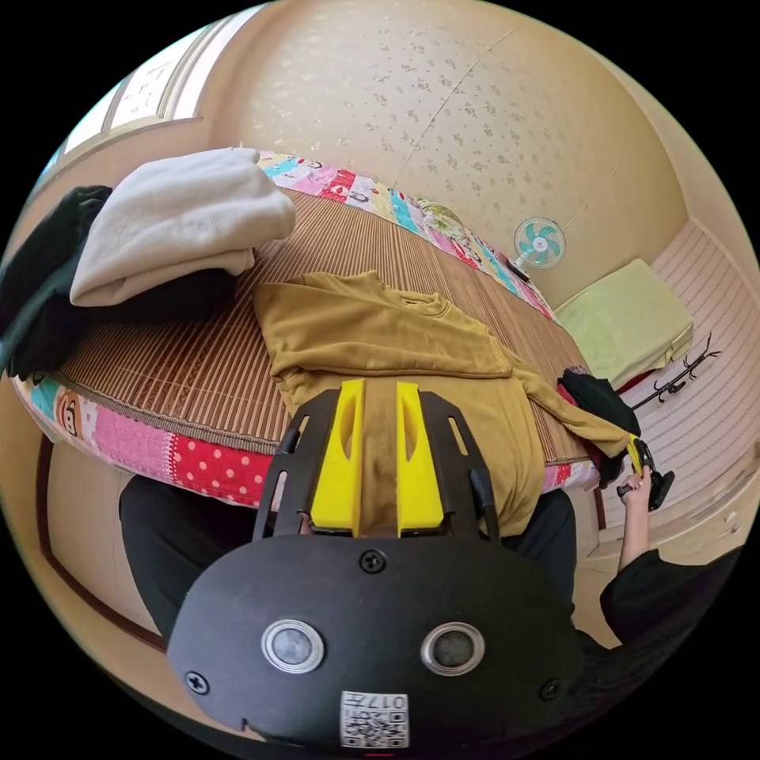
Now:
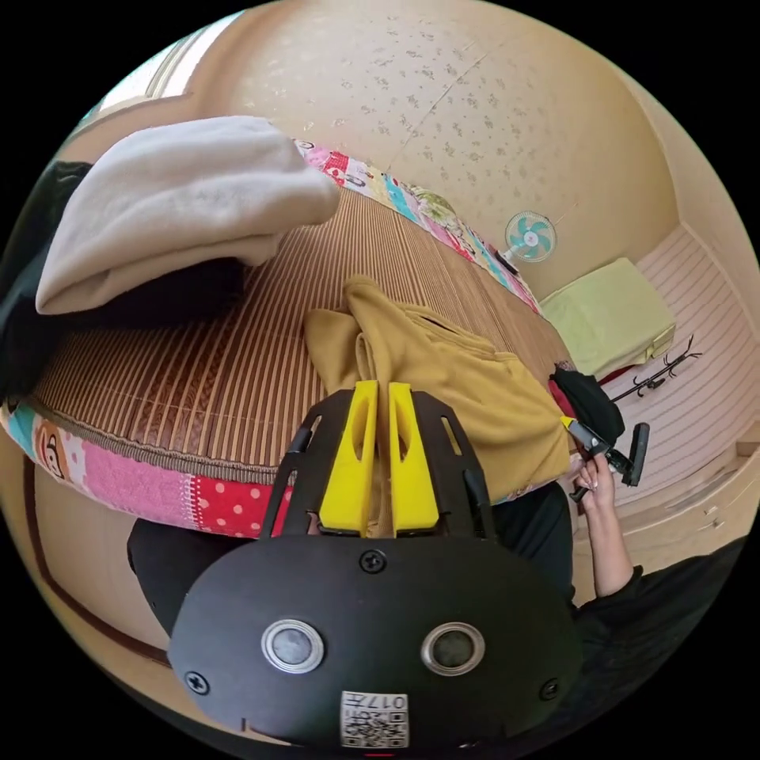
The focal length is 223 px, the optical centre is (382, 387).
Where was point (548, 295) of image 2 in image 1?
[563, 302]
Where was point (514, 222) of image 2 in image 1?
[522, 229]
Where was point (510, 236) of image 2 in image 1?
[519, 243]
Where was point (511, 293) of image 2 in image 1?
[518, 298]
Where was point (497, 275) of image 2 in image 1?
[505, 282]
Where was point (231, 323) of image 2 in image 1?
[222, 321]
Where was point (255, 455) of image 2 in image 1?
[223, 422]
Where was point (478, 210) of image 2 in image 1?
[486, 219]
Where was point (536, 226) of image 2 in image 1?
[544, 231]
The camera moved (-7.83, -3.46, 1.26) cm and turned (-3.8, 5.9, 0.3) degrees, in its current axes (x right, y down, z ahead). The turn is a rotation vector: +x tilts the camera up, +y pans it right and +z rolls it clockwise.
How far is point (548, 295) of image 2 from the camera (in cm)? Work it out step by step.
In image 1: (563, 302)
Lens distortion: too large to triangulate
Estimated depth ≈ 203.5 cm
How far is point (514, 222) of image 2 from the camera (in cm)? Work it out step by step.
In image 1: (522, 229)
Lens distortion: too large to triangulate
Estimated depth ≈ 120.4 cm
